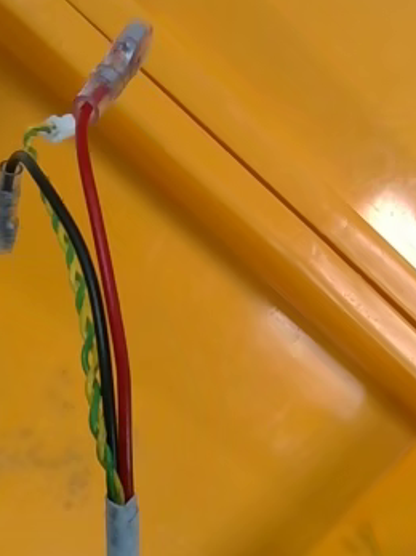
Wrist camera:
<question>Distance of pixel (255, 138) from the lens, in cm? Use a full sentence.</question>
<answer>Along the camera's viewing axis, pixel (255, 138) is 24 centimetres out.</answer>
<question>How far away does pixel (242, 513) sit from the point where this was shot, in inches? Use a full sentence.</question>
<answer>Along the camera's viewing axis, pixel (242, 513) is 13 inches out.</answer>
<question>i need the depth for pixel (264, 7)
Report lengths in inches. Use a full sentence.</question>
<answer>Looking through the camera, pixel (264, 7) is about 12 inches away.</answer>
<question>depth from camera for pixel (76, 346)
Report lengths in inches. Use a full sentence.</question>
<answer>Seen from the camera, pixel (76, 346) lies at a depth of 12 inches.</answer>
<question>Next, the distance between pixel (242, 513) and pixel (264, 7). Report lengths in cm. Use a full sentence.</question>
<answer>The segment joining pixel (242, 513) and pixel (264, 7) has a length of 25 centimetres.</answer>
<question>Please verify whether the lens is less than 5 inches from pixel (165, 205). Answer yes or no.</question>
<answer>No</answer>
